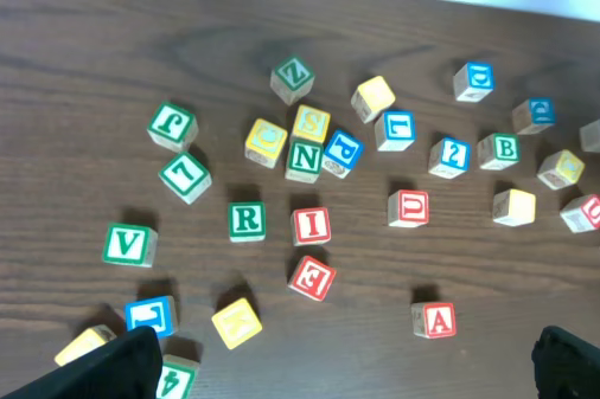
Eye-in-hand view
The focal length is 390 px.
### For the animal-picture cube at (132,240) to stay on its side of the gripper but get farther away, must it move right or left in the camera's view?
left

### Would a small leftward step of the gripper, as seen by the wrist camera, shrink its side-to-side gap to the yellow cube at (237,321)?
yes

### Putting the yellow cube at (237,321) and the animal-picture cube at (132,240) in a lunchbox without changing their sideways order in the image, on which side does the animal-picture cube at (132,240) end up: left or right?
left

